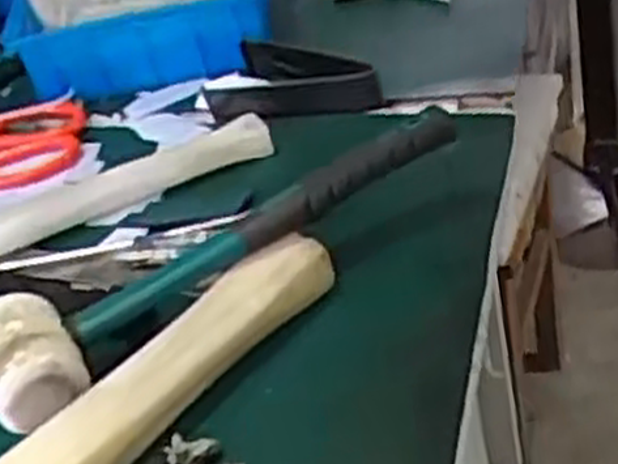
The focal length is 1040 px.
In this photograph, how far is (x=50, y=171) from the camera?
72.3 centimetres

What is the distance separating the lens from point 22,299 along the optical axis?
1.788 feet

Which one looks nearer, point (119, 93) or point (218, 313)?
point (218, 313)

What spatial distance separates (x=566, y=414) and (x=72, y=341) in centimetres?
107.4

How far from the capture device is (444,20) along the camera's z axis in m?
0.924

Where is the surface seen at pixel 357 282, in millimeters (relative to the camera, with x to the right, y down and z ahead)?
(28, 29, 594)

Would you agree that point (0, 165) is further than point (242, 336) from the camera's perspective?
Yes

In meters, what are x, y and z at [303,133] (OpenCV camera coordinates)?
(-0.003, -0.065, 0.698)

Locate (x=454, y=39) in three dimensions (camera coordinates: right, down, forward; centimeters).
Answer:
(13.5, -17.8, 95.8)

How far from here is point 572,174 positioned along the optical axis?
1887 mm

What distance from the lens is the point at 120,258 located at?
2.059 feet

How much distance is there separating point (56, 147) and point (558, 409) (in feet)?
3.143

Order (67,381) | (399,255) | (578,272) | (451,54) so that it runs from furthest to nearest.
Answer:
(578,272) > (451,54) > (399,255) > (67,381)

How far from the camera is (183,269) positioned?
0.560 metres

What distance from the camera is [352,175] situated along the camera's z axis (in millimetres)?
602

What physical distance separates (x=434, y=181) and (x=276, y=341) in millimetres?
152

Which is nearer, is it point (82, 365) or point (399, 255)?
point (82, 365)

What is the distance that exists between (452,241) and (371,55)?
0.319 meters

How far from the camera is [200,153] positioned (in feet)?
2.238

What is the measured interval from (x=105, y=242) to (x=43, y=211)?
0.177 feet

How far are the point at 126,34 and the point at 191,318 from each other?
12.26 inches

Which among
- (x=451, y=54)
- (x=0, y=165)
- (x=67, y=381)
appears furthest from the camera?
(x=451, y=54)

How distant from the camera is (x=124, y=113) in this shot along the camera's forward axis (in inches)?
30.42
